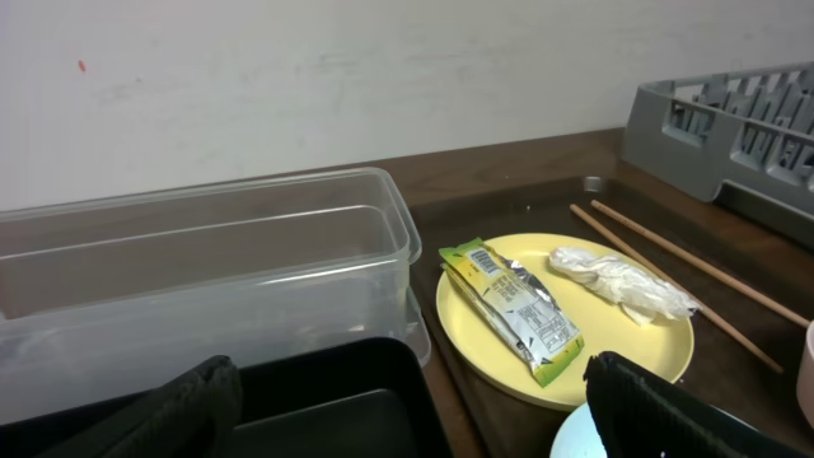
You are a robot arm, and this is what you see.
Q: Estimate the physical length of the white scrap at pixel (622, 280) from the picture. Answer in centimeters. Leave out the unit.
A: 10.7
Q: Please tell me the depth of the white scrap at pixel (622, 280) as seen from the camera. Answer in centimeters. Leave out the unit.
A: 32.1
Q: From this photo, how wide is the white scrap at pixel (622, 280) (centimeters)? Leave out the unit.
A: 3.3
